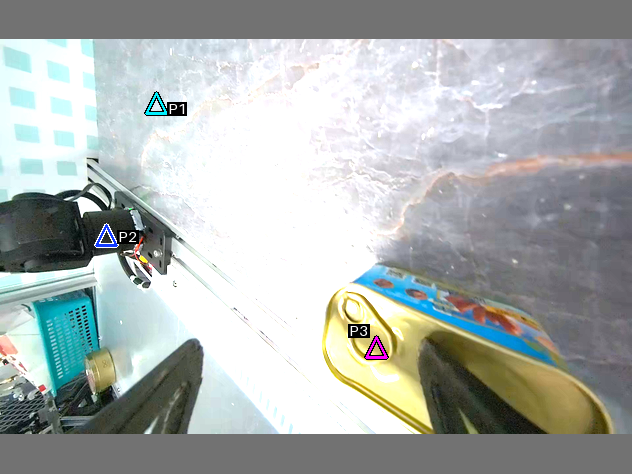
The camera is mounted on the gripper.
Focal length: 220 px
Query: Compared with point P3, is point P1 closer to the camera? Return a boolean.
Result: false
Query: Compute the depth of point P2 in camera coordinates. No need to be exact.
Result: 31 cm
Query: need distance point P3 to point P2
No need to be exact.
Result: 38 cm
